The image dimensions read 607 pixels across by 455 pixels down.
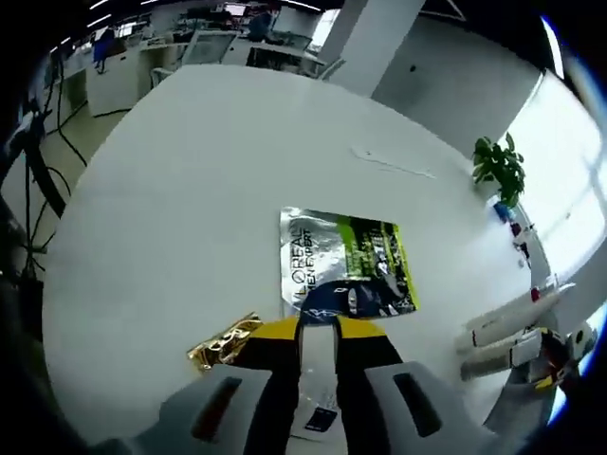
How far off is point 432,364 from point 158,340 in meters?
0.274

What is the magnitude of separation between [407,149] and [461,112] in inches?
93.74

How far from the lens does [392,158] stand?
40.4 cm

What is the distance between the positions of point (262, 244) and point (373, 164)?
0.269m

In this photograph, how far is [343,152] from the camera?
1.099ft

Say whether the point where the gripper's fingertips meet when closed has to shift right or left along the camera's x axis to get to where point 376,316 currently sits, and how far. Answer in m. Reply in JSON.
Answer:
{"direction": "right", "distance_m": 0.069}

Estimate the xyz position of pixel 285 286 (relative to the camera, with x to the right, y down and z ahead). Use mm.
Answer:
(-19, 50, 162)

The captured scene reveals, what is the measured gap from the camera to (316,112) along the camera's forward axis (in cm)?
41.3

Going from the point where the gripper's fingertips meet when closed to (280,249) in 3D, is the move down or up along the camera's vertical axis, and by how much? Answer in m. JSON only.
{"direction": "up", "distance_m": 0.029}

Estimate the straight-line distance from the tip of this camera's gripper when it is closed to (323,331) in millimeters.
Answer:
49

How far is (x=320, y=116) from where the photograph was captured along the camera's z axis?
1.329 ft

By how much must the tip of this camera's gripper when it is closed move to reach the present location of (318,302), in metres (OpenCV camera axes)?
(0.012, 0.014, 0.039)

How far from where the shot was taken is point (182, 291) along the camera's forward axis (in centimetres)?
13.0

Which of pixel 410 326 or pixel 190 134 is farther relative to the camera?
pixel 190 134

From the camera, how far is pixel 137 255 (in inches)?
5.01

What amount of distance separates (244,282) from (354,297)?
0.330ft

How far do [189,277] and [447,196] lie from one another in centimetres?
56.0

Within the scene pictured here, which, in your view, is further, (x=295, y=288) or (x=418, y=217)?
(x=418, y=217)

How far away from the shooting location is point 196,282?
0.456ft

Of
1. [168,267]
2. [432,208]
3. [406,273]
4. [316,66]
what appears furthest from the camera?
[316,66]

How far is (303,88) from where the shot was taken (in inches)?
20.52

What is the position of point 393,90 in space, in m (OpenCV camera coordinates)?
(1.402, -2.230, 2.499)

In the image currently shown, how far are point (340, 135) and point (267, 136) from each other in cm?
16.7

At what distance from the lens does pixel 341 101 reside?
561 millimetres

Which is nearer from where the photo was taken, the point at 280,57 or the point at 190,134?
the point at 190,134

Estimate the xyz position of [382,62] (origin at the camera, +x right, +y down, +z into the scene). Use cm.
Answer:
(102.5, -224.3, 188.9)

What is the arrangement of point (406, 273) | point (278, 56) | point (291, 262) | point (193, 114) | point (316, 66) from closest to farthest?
point (291, 262), point (406, 273), point (193, 114), point (316, 66), point (278, 56)
